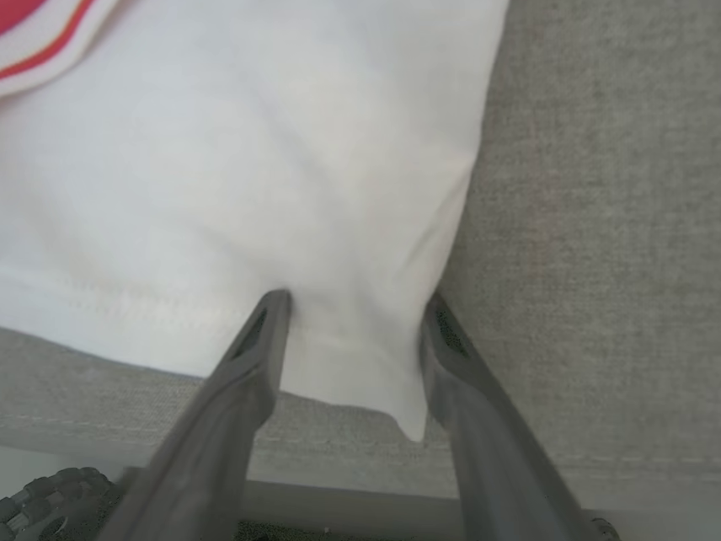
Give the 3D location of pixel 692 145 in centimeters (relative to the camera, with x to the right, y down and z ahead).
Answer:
(5.8, -2.2, 6.8)

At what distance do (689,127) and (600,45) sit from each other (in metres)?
0.021

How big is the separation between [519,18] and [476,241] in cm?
4.1

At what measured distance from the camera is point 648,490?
0.092 m

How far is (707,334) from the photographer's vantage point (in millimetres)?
78

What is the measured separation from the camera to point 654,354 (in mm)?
82

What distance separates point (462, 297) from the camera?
0.089 metres

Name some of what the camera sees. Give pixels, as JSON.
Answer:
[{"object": "white sleeve", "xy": [205, 166]}]

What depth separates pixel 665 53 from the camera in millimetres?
65

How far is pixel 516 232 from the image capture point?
0.081 meters

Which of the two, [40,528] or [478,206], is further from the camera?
[40,528]

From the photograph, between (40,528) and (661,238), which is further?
(40,528)

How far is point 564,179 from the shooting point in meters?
0.075

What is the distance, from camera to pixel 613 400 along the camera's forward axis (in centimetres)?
8.7

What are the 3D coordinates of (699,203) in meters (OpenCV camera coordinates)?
(0.061, -0.012, 0.071)

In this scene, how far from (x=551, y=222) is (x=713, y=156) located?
2.9 cm
